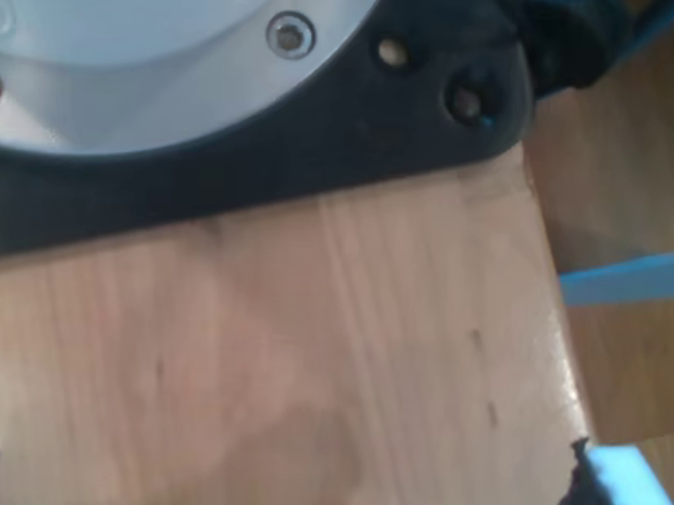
How far does the camera sit from the spot at pixel <666, 151>?
A. 89 inches B. 44 inches
B. 44 inches

distance camera the spot at pixel <614, 384>
A. 4 inches B. 20 inches C. 9 inches D. 41 inches
D. 41 inches

What is the depth value of the spot at pixel <125, 112>?
6 inches

Distance of the spot at pixel <175, 284> from the lens?
A. 2 inches B. 3 inches C. 7 inches
C. 7 inches

From this vantage point, how far off is the spot at pixel <213, 460>?
A. 24 inches B. 13 inches C. 4 inches D. 7 inches
D. 7 inches

